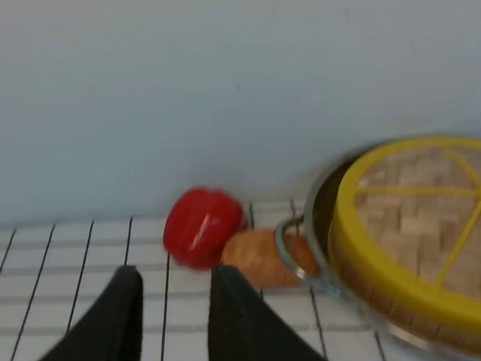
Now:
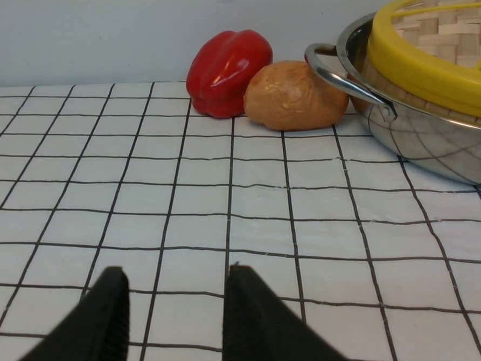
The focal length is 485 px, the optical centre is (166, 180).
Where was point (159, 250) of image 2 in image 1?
out of view
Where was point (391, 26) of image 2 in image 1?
[355, 212]
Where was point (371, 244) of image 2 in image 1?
out of view
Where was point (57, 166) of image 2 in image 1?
hidden
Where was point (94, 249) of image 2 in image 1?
out of view
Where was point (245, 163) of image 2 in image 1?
hidden
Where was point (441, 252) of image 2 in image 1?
out of view
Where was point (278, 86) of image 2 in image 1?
[252, 259]
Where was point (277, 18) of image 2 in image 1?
[245, 159]
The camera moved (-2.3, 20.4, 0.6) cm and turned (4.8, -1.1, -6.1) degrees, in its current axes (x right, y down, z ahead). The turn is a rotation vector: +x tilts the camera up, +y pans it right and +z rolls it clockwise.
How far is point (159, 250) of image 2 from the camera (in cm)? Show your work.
In image 1: out of view, so can't triangulate
Estimated depth ≈ 34.8 cm
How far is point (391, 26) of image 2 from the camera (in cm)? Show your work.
In image 1: (355, 212)
Lens distortion: small
Without the rotation = (355, 212) rotated by (-4.8, 1.1, 6.1) degrees = (361, 274)
Parallax in y = 274 − 26 = 248 px
Pixels from centre = 274 − 180 = 94 px
Depth = (focal length × move down − pixels from centre × move ahead) / parallax = (485 × 20.4 − 94 × 0.6) / 248 = (9894 − 56.4) / 248 = 9837.6 / 248 = 39.7 cm
